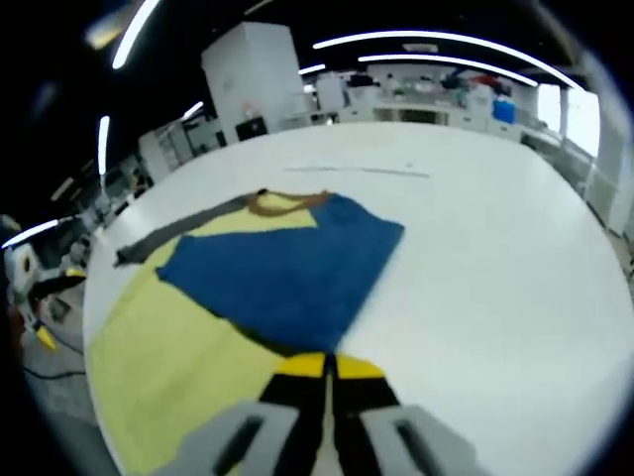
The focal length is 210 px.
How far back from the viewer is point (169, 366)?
0.425 feet

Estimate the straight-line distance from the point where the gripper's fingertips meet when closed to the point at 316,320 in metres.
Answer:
0.02

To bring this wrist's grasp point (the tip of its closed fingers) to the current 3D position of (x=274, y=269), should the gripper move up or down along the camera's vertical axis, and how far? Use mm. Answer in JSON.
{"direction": "up", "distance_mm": 44}

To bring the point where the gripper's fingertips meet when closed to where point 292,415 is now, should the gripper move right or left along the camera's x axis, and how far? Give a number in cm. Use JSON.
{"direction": "left", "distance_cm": 2.2}

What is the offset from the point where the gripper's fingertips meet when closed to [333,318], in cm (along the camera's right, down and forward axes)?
(-0.6, -1.3, 1.0)

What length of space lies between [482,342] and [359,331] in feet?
0.30

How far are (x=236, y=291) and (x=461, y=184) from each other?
1.106ft

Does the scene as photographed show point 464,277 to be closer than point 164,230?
Yes

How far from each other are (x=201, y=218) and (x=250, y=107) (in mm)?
2676

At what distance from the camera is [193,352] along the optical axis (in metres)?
0.14

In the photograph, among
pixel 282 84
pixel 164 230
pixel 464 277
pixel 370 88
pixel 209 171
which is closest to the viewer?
pixel 464 277

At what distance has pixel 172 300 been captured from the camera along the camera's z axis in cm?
19.1

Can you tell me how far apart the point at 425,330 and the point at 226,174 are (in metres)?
0.64

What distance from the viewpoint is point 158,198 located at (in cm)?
66.5

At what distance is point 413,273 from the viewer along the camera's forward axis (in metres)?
0.16

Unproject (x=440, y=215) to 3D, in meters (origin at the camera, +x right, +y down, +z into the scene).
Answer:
(0.134, -0.048, 0.213)

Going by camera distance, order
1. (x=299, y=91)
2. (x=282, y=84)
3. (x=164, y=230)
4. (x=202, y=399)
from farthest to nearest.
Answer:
(x=299, y=91)
(x=282, y=84)
(x=164, y=230)
(x=202, y=399)

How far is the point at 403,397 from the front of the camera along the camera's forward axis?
9.7 cm

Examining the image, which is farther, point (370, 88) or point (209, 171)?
point (370, 88)

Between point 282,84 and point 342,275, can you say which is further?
point 282,84

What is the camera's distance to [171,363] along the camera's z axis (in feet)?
0.43

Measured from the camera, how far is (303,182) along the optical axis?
1.137 ft

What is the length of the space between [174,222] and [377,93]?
245.0 centimetres

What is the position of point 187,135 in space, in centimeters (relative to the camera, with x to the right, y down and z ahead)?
(-373.2, -329.8, 401.2)

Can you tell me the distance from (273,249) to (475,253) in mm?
202

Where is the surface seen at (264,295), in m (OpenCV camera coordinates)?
(-0.050, 0.032, 0.167)

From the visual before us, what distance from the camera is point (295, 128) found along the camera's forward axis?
2.53 meters
